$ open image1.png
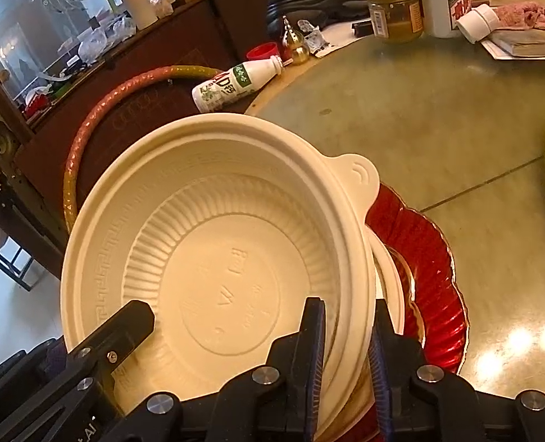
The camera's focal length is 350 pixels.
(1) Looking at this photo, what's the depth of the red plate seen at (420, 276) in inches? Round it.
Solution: 6
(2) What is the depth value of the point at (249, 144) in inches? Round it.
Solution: 5
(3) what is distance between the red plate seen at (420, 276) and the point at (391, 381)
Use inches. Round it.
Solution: 4
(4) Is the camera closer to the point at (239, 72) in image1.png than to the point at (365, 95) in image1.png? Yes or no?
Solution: No.
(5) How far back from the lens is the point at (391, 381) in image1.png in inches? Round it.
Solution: 3
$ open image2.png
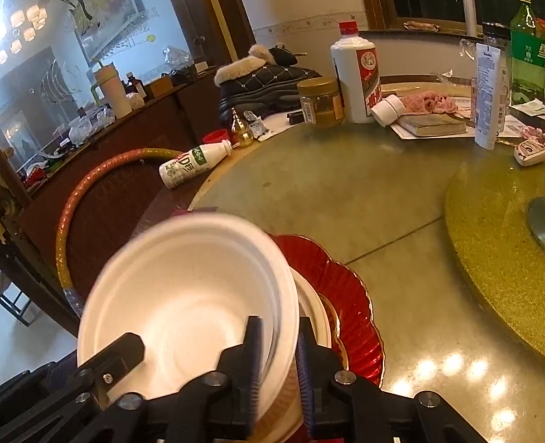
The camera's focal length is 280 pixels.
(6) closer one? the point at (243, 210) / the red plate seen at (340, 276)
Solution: red plate seen at (340, 276)
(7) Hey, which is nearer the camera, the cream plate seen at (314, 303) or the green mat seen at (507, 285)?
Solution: cream plate
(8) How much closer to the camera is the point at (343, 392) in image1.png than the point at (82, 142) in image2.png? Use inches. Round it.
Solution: 33
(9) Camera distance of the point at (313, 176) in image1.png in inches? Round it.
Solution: 5
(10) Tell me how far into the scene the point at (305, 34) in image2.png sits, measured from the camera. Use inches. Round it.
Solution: 59
